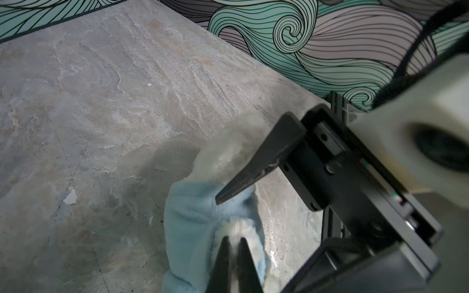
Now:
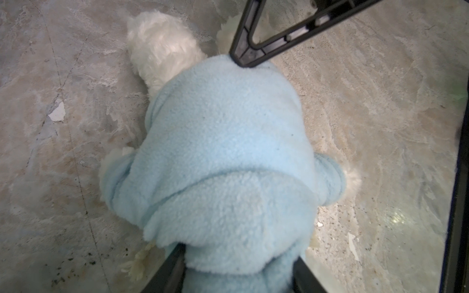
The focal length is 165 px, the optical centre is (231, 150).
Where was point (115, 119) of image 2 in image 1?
[117, 197]
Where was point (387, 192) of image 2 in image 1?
[290, 221]
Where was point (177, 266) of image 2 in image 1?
on the gripper
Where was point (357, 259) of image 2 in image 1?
[276, 266]
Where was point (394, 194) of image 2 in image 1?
[294, 222]
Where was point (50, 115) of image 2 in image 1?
[64, 200]
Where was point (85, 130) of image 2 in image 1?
[94, 208]
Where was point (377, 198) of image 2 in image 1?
[285, 226]
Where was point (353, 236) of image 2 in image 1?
[273, 252]
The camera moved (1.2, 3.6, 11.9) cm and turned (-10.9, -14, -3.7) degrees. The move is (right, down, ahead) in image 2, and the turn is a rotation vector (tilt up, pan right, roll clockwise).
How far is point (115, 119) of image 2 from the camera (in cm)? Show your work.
Same point in image 1: (117, 197)
Lens distortion: small
Without the rotation = (117, 197) rotated by (10.9, 14, 3.7) degrees = (170, 156)
Shift in x = 170 − 115 = 55 px
Pixels from centre = 170 − 231 = -61 px
Depth = (focal length × move right − pixels from centre × move ahead) ÷ shift = (165 × 1.2 − (-61) × 11.9) ÷ 55 = (198 − (-725.9)) ÷ 55 = 923.9 ÷ 55 = 16.8 cm
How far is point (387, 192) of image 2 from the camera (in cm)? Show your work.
Same point in image 1: (290, 221)
Lens distortion: small
Without the rotation = (290, 221) rotated by (10.9, 14, 3.7) degrees = (331, 197)
Shift in x = 331 − 387 = -56 px
Pixels from centre = 331 − 231 = 100 px
Depth = (focal length × move right − pixels from centre × move ahead) ÷ shift = (165 × 1.2 − 100 × 11.9) ÷ (-56) = (198 − 1190) ÷ (-56) = -992 ÷ (-56) = 17.7 cm
